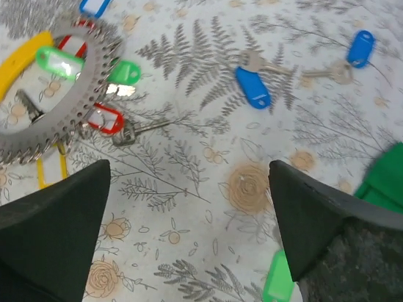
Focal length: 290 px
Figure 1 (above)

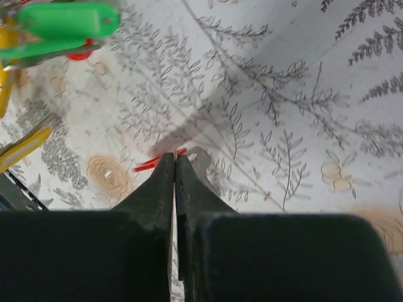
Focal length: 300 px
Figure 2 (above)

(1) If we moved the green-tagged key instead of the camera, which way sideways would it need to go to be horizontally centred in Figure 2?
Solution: right
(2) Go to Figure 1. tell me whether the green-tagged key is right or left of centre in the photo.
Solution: right
